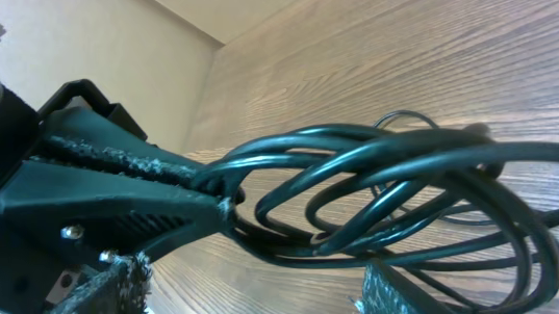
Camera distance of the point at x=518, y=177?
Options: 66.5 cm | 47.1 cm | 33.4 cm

33.4 cm

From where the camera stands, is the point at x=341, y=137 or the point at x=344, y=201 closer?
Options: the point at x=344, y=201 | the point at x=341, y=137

the point at x=341, y=137

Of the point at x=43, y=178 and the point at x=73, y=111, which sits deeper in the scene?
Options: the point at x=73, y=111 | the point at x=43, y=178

the point at x=73, y=111

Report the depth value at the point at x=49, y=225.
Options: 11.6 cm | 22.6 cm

11.6 cm

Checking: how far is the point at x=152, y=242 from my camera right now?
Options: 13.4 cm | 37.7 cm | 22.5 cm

13.4 cm

